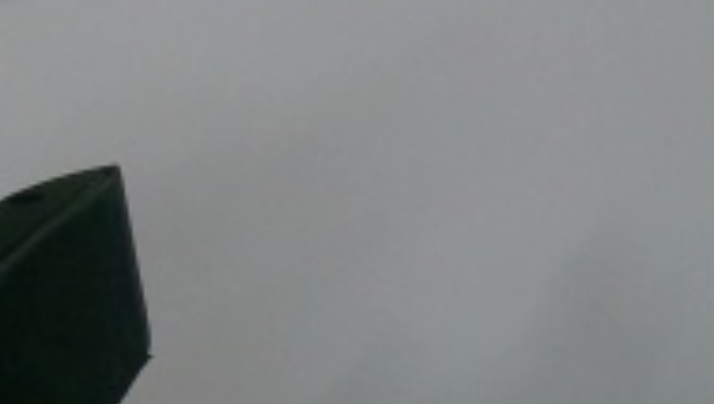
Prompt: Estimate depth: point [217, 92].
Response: 18.0 cm

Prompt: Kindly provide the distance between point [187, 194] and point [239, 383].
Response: 4.2 cm

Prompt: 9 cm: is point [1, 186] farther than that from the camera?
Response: Yep

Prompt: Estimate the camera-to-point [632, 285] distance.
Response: 15.1 cm

